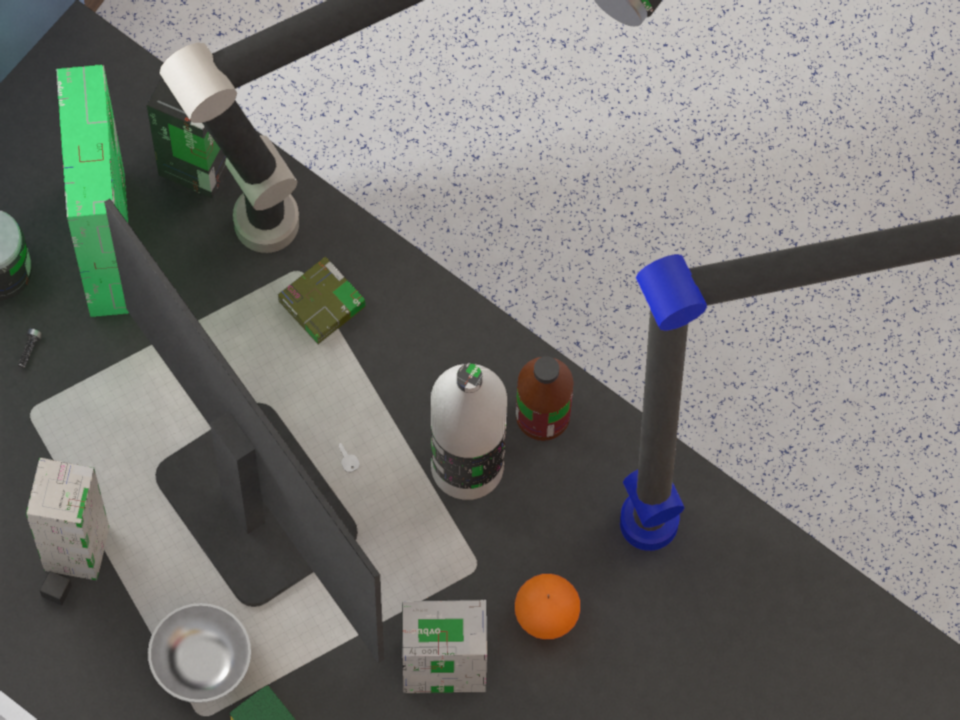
The segment joining the box at (321,300) and the bowl at (199,653) has a length of 46 cm.
The z-distance from the camera to the bowl at (199,653) is 451 cm.
Along the camera's viewing axis, the bottle at (468,431) is 436 cm out.
